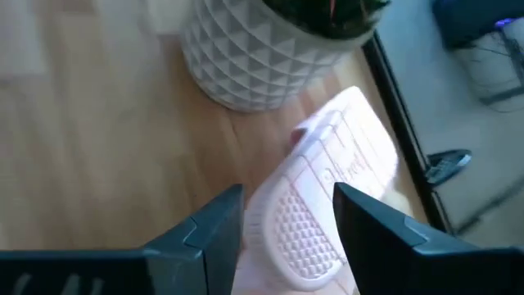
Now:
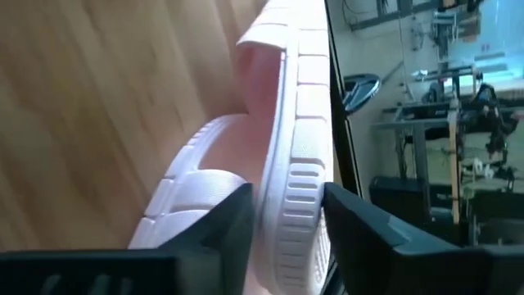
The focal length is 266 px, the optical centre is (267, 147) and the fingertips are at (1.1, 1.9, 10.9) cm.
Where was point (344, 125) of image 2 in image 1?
[431, 197]
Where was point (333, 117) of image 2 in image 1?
[414, 184]
